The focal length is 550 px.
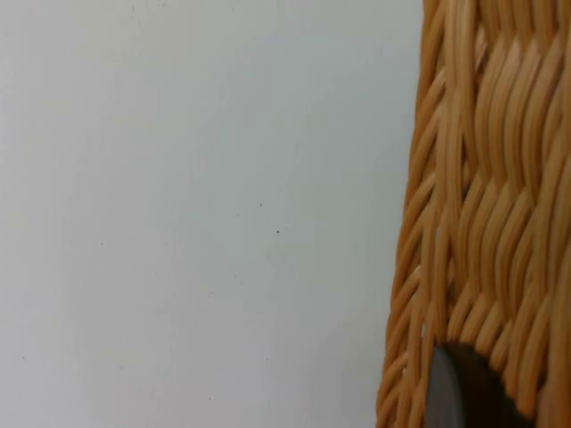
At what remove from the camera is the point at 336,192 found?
0.818 feet

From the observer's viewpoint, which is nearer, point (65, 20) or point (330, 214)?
point (65, 20)

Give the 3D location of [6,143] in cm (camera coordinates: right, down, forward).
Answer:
(-10.1, -2.9, 19.7)

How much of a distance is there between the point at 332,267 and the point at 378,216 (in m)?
0.033

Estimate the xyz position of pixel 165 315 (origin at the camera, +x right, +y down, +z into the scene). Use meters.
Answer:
(-0.052, 0.038, 0.230)

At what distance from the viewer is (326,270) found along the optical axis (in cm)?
25.5

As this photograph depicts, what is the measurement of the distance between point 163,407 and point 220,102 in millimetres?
132

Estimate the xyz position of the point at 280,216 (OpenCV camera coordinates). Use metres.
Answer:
(-0.004, -0.003, 0.241)

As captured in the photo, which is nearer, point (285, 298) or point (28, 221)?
point (28, 221)

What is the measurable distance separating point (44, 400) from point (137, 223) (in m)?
0.079

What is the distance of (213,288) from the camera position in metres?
0.236

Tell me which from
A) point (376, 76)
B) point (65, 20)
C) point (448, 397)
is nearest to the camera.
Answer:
point (448, 397)

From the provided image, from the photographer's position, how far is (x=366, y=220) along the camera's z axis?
0.844 feet

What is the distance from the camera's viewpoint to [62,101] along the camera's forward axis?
0.661 ft

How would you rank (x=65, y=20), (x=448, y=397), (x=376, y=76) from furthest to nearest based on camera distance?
(x=376, y=76), (x=65, y=20), (x=448, y=397)

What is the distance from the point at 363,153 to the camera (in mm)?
251

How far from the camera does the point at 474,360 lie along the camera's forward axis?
0.104 metres

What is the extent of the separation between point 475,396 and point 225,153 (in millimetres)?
160

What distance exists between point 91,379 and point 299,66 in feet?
0.508

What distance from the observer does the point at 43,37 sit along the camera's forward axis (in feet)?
0.644

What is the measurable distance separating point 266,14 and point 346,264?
0.115 metres

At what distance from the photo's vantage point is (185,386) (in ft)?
0.782

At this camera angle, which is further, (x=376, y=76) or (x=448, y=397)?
(x=376, y=76)
